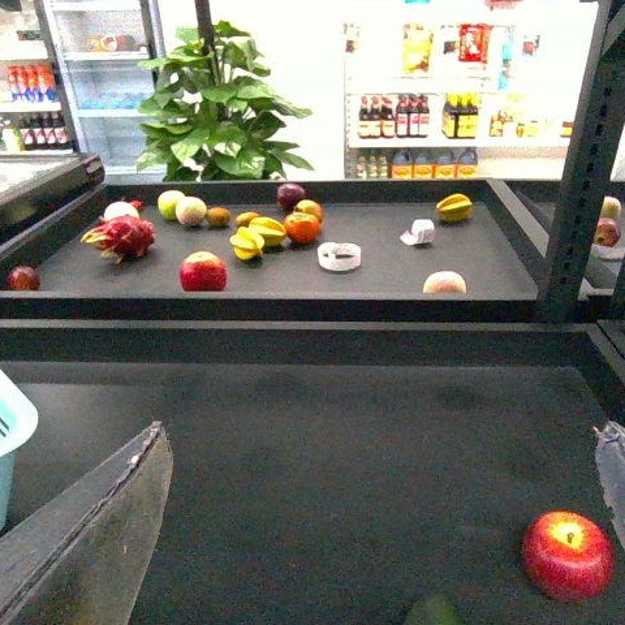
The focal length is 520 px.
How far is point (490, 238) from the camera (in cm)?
128.4
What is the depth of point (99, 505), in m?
0.076
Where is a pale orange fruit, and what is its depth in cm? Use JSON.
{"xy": [444, 281], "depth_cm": 98.4}
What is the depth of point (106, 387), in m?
0.804
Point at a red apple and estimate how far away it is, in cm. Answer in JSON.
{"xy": [568, 555], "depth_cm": 48.4}
